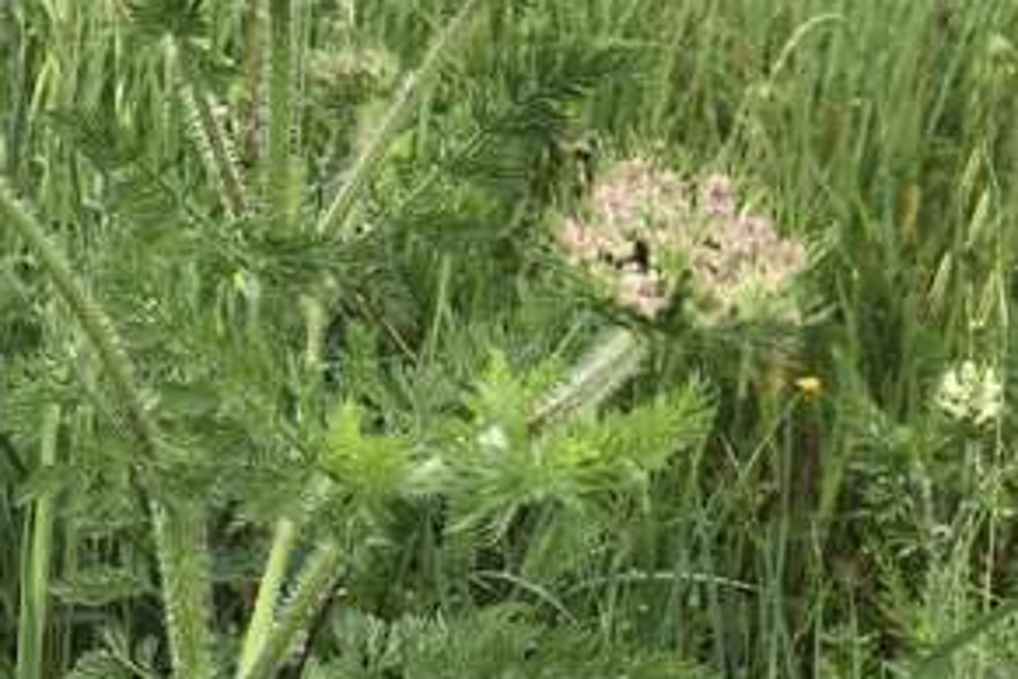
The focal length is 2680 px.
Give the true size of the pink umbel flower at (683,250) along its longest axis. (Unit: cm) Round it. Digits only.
5

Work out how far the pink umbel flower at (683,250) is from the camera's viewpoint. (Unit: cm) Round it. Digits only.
53

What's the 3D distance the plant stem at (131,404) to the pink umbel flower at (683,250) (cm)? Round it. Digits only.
13

